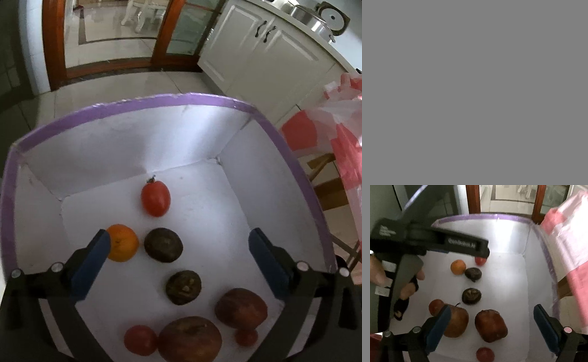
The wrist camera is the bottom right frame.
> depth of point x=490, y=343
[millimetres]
197 mm or so.
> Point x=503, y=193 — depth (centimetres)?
The depth is 192.6 cm.
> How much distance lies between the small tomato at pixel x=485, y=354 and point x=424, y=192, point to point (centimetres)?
Somewhere around 25.1 cm.
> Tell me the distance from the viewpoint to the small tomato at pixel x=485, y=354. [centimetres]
It's 16.8 cm away.
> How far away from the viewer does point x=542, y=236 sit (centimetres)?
Maybe 19.2 cm.
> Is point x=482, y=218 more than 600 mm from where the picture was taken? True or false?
false
